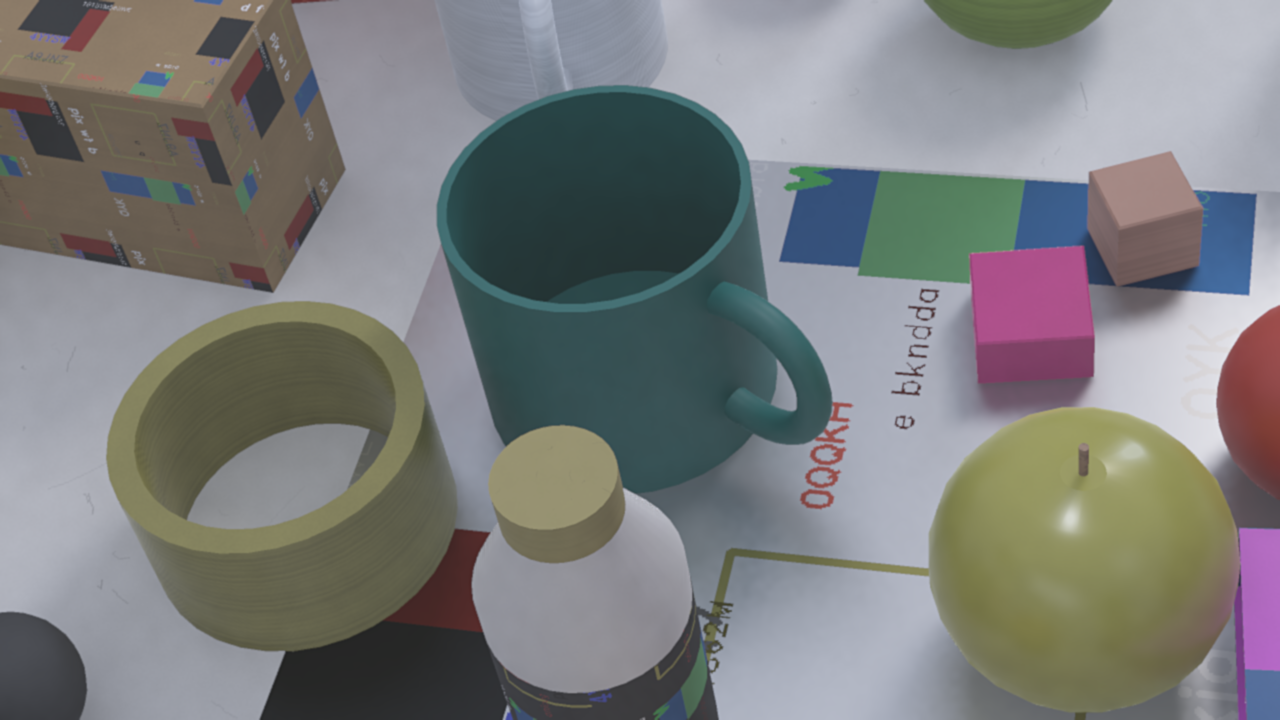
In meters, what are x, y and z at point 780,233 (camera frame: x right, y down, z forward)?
(0.045, -0.041, 0.725)

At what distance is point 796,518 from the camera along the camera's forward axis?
2.131 ft

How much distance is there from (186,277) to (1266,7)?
14.82 inches

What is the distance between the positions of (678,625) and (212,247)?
0.264 meters

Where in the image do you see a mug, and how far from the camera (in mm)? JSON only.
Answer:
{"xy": [613, 234], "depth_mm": 704}

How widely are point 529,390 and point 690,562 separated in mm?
68

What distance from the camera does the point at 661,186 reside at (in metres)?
0.685

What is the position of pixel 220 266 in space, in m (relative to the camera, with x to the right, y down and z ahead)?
(-0.138, -0.031, 0.736)

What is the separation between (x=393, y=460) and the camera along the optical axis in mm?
622

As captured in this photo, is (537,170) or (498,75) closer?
(537,170)

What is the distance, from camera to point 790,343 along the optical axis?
606 millimetres

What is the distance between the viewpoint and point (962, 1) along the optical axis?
0.734 meters

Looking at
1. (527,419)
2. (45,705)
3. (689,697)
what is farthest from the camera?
(527,419)

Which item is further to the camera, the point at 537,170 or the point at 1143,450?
the point at 537,170

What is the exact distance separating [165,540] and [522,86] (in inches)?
8.74

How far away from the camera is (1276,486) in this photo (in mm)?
606

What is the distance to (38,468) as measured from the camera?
2.305 ft

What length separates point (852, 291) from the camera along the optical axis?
70.4 centimetres
